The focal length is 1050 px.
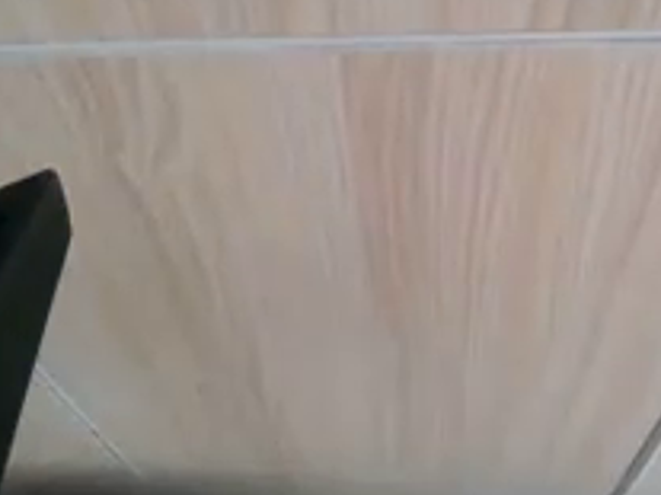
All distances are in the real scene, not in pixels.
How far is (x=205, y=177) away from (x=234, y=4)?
0.413 feet

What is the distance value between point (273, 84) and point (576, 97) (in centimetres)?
12.3

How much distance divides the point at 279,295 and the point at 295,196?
0.12 metres

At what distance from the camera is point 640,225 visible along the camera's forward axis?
1.698 feet

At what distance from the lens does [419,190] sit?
0.49m

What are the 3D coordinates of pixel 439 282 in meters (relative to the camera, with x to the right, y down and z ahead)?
(0.062, 0.020, 0.587)

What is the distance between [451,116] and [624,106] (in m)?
0.07

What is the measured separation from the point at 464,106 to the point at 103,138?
0.513ft

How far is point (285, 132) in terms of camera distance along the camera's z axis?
0.45m

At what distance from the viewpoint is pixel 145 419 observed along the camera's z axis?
0.83 metres

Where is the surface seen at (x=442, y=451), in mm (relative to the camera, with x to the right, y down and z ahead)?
(97, 177, 897)

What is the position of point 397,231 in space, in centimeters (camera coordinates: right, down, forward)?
(3.5, -0.8, 53.1)

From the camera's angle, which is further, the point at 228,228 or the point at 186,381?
the point at 186,381

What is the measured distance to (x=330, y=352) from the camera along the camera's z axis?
2.260 ft

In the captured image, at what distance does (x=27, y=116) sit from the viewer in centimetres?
44.4

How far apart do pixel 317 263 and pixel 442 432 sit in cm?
32.9

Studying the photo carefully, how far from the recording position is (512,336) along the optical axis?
0.66 meters

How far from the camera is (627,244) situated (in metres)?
0.54

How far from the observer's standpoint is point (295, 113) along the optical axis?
43.6cm

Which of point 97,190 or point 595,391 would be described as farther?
point 595,391
